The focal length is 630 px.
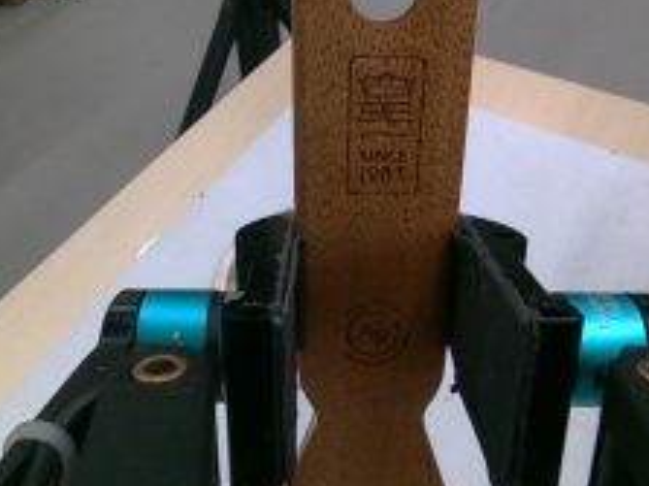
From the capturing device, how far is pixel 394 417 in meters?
0.100

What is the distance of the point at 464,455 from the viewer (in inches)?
13.42

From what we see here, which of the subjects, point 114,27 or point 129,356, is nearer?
point 129,356

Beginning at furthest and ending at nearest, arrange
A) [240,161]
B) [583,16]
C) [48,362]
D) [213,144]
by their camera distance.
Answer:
[583,16] → [213,144] → [240,161] → [48,362]

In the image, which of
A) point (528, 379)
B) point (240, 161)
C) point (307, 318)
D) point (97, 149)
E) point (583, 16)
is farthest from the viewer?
point (583, 16)

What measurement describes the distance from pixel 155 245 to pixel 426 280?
37.5 centimetres

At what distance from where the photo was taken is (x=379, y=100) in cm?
8.9

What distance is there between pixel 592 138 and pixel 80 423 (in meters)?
0.538

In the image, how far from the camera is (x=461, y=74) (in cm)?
9.0

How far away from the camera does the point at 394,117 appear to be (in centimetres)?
9.0

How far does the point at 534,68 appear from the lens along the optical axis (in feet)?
5.434

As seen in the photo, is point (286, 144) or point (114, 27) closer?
point (286, 144)

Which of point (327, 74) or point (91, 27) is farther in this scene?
point (91, 27)

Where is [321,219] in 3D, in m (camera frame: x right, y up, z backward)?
(0.000, 0.003, -0.091)

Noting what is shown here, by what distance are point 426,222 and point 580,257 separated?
0.371 metres

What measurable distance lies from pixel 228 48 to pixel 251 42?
0.278 ft

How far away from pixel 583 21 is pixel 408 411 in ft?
6.423

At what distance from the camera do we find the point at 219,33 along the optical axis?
1.368 metres

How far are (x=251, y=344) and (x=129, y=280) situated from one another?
1.233ft

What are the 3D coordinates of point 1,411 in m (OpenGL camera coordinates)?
(-0.188, -0.098, -0.364)

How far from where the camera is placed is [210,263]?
1.417ft

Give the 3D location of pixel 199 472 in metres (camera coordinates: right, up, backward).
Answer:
(-0.011, -0.020, -0.055)

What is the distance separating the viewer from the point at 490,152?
500 mm
